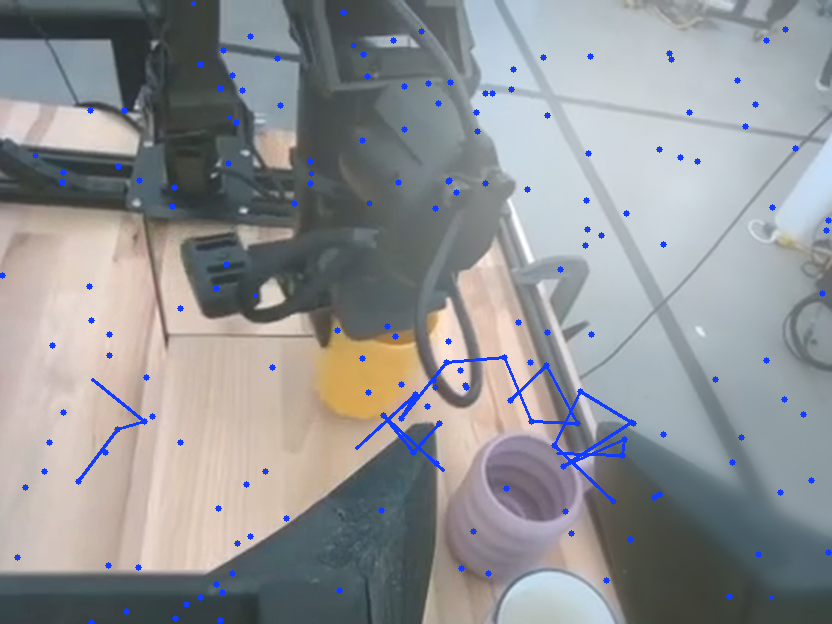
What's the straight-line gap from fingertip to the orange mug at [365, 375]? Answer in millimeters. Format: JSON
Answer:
{"answer_mm": 363}
